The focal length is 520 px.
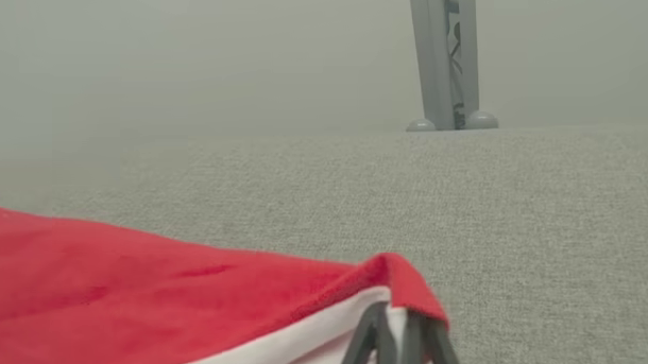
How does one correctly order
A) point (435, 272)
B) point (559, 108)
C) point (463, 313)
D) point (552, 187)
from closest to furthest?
1. point (463, 313)
2. point (435, 272)
3. point (552, 187)
4. point (559, 108)

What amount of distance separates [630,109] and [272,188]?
0.473 m

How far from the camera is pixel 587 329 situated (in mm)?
168

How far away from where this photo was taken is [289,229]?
0.261m

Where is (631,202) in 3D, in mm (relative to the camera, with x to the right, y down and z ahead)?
(143, 8, 229)

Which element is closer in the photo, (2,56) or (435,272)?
(435,272)

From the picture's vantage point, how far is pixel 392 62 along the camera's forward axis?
63.2 centimetres

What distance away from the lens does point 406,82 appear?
0.639 metres

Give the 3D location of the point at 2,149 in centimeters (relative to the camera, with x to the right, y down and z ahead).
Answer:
(-48.8, -4.5, 87.7)

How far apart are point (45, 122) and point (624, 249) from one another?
32.26 inches

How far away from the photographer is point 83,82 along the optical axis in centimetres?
76.7

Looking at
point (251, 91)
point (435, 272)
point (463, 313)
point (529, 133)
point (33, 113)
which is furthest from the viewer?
point (33, 113)

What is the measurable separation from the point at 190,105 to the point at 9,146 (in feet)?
1.093

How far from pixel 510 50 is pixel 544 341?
489mm

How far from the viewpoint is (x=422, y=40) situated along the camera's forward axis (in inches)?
24.10

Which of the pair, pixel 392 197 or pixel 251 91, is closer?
pixel 392 197

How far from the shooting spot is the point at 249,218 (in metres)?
0.279

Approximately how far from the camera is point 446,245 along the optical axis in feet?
0.739

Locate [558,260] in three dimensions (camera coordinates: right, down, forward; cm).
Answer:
(9.6, 3.1, 20.3)

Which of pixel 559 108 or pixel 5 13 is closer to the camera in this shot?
pixel 559 108

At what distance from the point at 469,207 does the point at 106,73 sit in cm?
62.6

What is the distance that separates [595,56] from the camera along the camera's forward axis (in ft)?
1.850

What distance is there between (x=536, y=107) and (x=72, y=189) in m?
0.493
